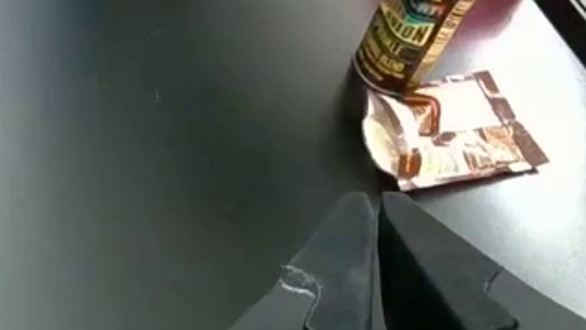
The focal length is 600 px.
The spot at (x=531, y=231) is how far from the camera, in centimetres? Approximately 35.4cm.
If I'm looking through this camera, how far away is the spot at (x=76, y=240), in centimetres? It's 27.1cm away.
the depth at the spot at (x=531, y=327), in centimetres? Depth: 6.2cm.
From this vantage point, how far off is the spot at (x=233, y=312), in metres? Depth: 0.273m.
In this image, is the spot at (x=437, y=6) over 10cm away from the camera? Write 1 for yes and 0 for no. 1
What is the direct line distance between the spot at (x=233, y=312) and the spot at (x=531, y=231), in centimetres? About 18.9cm apart.
